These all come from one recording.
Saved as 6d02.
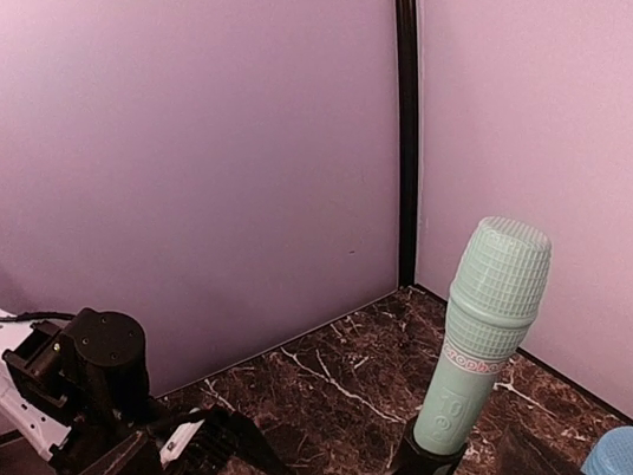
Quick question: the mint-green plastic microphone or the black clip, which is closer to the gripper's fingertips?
the mint-green plastic microphone

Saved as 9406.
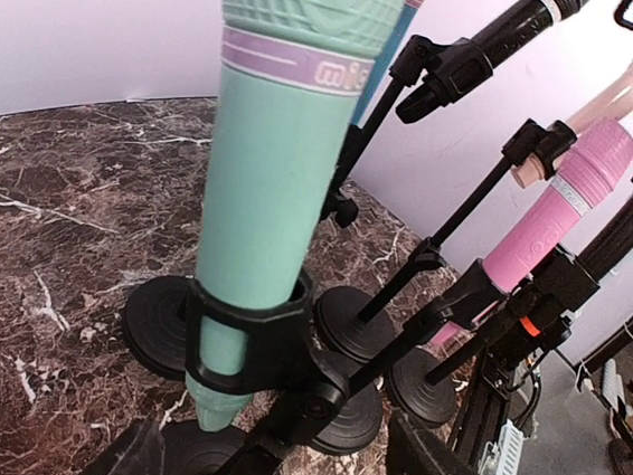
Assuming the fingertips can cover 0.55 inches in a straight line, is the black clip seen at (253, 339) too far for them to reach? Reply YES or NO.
YES

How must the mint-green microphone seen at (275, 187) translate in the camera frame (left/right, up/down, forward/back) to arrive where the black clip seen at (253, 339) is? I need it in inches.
left 0.2 inches, down 1.7 inches and forward 1.0 inches

